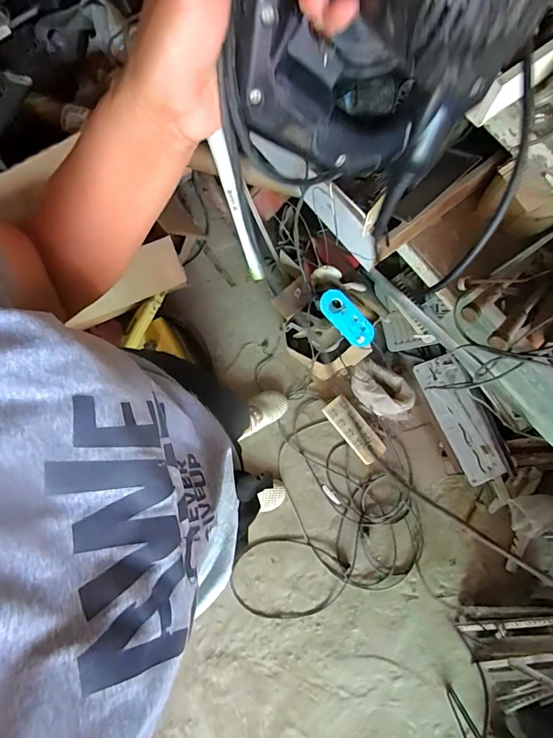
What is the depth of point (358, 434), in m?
1.331
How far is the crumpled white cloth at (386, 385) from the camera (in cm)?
136.4
